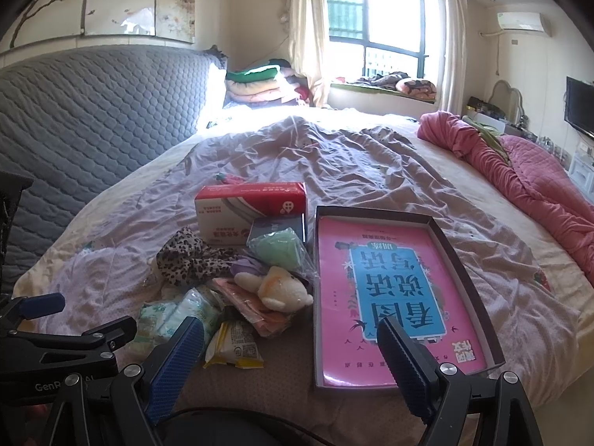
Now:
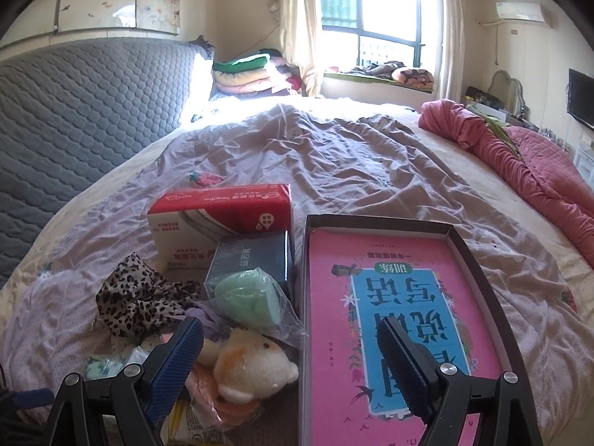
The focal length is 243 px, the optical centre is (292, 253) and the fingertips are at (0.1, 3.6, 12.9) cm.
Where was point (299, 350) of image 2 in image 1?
[313, 288]
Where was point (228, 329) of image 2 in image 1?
[266, 269]
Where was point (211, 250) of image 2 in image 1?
[245, 229]
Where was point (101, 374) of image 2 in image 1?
[157, 312]
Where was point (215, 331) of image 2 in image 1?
[257, 270]
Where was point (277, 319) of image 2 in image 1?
[299, 262]
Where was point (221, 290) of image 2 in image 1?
[261, 244]
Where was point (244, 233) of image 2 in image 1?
[271, 215]
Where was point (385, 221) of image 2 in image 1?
[377, 212]
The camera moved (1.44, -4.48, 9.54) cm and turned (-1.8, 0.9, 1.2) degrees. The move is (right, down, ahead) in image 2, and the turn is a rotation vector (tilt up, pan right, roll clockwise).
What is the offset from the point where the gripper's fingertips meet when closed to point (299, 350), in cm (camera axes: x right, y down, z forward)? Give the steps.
Match in image 1: (313, 288)
Lens distortion: too large to triangulate
Depth by eye ~ 17.7 cm
Right of the camera ~ 0.6 cm
Down from the camera ~ 7.6 cm
From the fingertips = (right, down, depth) - fingertips = (0.6, 7.6, 17.7) - (0.1, 3.6, 12.9) = (0.5, 4.0, 4.8) cm
Would closing now pinch that exact spot? no
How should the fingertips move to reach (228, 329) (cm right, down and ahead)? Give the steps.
Match in image 1: (266, 269)
Lens distortion: too large to triangulate
Depth by eye ~ 16.5 cm
Right of the camera ~ -4.6 cm
Down from the camera ~ 5.5 cm
From the fingertips = (right, down, depth) - fingertips = (-4.6, 5.5, 16.5) - (0.1, 3.6, 12.9) = (-4.7, 1.9, 3.6) cm
Would closing now pinch that exact spot? no
